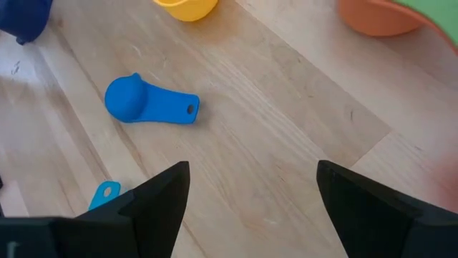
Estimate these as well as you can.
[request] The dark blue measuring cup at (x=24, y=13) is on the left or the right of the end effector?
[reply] left
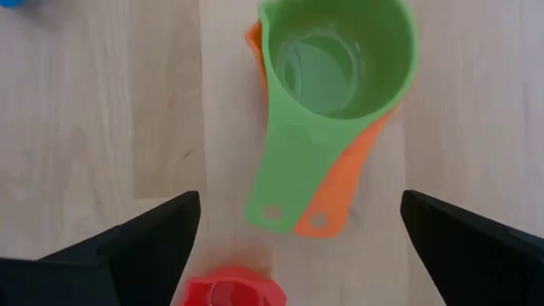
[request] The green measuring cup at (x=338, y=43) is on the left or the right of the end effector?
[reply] right
